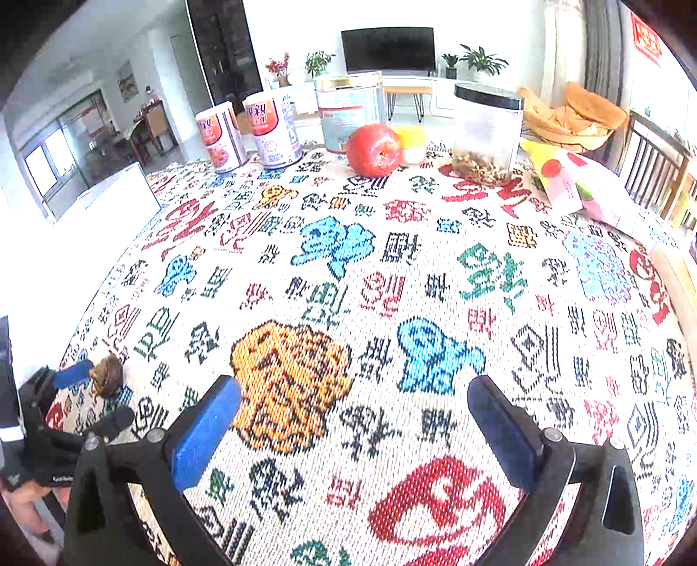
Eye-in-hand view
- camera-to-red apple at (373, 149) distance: 26 cm
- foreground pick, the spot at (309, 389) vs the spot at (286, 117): the spot at (309, 389)
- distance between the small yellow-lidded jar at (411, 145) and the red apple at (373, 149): 6 cm
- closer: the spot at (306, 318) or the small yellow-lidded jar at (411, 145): the spot at (306, 318)
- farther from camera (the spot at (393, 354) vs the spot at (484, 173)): the spot at (484, 173)
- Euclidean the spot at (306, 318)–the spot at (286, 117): 29 cm
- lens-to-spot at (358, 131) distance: 26 cm
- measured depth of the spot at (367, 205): 26 cm
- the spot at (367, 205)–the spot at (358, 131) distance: 10 cm
